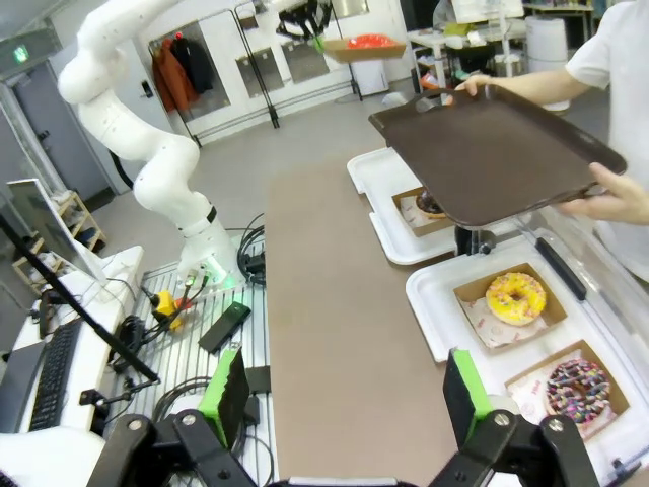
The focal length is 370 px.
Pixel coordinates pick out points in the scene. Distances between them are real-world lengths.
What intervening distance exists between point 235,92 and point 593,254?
13.578 feet

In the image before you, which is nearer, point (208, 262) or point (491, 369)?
point (491, 369)

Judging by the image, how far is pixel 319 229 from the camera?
0.842 m

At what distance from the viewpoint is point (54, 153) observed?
11.207 ft

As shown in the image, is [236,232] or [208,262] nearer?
[208,262]

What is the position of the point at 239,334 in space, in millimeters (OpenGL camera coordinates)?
(-210, -203, -874)

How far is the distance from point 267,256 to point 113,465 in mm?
759

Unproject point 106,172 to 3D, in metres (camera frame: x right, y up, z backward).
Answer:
(-2.590, 0.934, -3.767)

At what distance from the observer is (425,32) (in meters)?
3.004

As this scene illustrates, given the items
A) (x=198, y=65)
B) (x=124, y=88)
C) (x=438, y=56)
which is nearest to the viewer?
(x=438, y=56)

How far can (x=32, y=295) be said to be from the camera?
7.503 ft

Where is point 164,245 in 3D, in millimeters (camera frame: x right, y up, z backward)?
(-1248, 53, -2678)

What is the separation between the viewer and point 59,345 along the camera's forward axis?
893mm

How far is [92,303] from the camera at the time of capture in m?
1.021

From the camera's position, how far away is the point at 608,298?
454mm

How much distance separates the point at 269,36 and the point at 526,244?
12.723 ft

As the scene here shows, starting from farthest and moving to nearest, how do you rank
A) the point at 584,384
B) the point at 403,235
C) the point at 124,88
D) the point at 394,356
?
the point at 124,88 → the point at 403,235 → the point at 394,356 → the point at 584,384

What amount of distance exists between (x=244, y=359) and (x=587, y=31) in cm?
588.4

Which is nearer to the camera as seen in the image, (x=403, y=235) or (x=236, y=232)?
(x=403, y=235)

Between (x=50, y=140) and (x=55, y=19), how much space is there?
146.7cm

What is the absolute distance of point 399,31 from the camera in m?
3.657

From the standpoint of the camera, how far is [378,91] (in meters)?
3.867

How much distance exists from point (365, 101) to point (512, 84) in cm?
338.6
